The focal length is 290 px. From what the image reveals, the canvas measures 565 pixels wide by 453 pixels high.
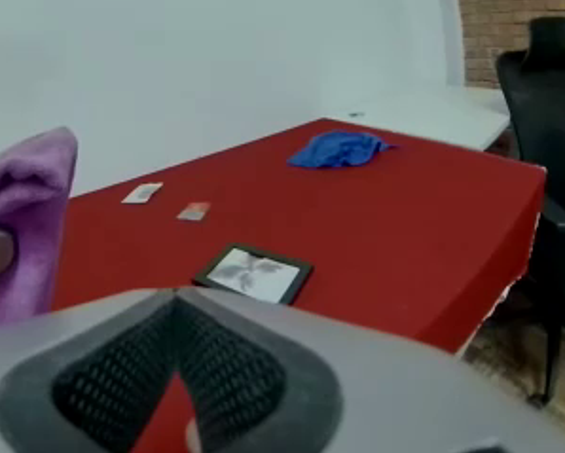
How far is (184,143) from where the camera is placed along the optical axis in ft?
2.881

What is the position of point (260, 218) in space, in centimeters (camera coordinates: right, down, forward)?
(-4.3, -1.5, 60.3)

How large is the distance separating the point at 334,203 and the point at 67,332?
1.970ft

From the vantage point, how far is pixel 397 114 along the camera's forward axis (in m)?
1.120

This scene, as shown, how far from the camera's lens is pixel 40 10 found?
434 mm

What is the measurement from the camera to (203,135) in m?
0.907

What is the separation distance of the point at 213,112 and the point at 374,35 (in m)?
0.884

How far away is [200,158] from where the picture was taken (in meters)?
0.934

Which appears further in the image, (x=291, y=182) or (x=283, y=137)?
(x=283, y=137)

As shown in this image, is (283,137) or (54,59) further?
(283,137)

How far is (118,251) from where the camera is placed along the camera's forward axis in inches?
20.44

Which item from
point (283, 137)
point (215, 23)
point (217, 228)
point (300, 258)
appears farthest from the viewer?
point (283, 137)

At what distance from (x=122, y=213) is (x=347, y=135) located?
2.328 feet

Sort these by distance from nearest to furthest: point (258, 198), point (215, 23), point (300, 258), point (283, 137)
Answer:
point (300, 258), point (258, 198), point (215, 23), point (283, 137)

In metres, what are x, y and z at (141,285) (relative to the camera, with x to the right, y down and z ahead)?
(-0.222, 0.107, 0.443)

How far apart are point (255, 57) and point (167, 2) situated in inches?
14.12

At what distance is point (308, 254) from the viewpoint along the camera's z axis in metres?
0.508

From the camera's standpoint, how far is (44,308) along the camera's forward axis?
129 millimetres

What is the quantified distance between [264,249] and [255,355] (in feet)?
1.472

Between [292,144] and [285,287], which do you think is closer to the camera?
[285,287]

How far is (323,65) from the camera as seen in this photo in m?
1.078

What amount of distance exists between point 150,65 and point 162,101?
0.397 ft

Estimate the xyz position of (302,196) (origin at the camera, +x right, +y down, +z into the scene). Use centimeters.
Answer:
(4.5, -6.6, 67.0)
